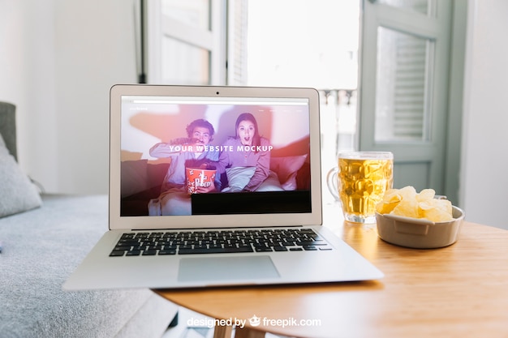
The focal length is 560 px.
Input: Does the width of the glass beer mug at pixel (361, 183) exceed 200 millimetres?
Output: no
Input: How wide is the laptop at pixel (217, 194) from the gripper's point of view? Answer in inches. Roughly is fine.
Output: Approximately 13 inches.
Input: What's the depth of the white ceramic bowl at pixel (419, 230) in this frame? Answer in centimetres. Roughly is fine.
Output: Roughly 79 centimetres from the viewpoint.
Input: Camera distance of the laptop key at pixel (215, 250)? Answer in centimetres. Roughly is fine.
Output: Looks like 75 centimetres.
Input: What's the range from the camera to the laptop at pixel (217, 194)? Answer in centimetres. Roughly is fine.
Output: I'd estimate 89 centimetres.
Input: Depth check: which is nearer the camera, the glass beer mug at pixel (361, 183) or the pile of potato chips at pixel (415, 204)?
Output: The pile of potato chips is in front.
